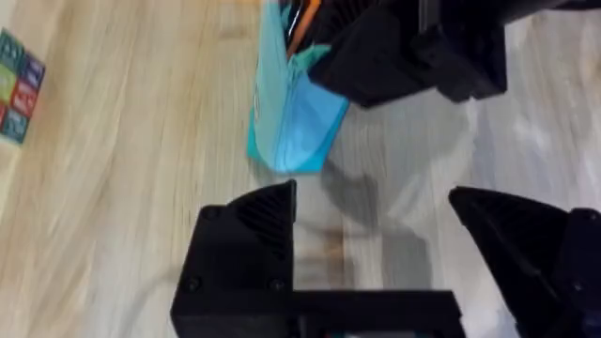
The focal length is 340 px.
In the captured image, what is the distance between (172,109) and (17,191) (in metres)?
0.164

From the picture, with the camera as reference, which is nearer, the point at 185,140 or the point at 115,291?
the point at 115,291

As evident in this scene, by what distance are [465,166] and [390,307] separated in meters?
0.290

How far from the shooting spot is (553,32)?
0.413 metres

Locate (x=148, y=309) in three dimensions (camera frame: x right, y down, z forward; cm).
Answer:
(-12.9, 11.8, 29.7)

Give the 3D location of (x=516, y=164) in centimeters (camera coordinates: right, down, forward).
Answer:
(22.5, -0.8, 35.3)

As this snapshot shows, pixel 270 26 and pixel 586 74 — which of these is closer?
pixel 270 26

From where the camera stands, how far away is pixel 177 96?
0.368 metres

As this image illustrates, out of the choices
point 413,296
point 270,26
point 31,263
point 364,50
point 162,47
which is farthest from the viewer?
point 162,47

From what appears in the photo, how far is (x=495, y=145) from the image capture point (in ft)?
1.179

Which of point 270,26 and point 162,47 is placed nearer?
point 270,26

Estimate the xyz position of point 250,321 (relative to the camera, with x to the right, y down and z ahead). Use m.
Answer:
(-0.015, 0.047, 0.109)

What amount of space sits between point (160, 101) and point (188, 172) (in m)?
0.088

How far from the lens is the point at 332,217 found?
0.328 meters

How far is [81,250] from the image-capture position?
1.026ft

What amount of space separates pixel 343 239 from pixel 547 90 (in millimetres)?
291

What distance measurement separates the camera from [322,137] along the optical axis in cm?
32.2

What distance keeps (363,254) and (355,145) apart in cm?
11.1

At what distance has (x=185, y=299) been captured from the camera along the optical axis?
0.114m

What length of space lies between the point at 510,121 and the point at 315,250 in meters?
0.254

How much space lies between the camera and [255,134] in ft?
1.043

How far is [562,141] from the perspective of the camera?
36.4 cm

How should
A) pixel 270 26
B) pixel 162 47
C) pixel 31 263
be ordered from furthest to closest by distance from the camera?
pixel 162 47 → pixel 31 263 → pixel 270 26
